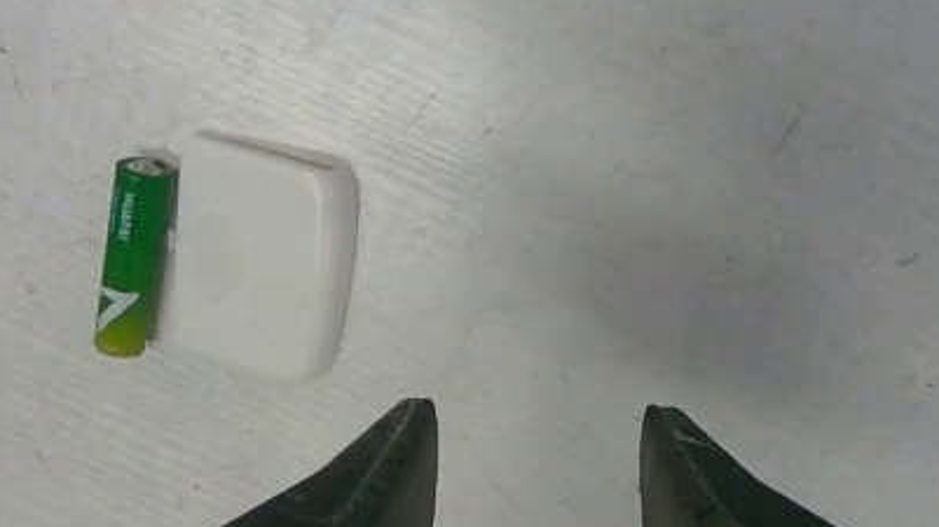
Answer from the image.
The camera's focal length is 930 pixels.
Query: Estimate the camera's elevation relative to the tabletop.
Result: approx. 17.3 cm
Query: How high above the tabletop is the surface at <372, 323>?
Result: approx. 0.0 cm
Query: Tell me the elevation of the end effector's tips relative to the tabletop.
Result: approx. 4.6 cm
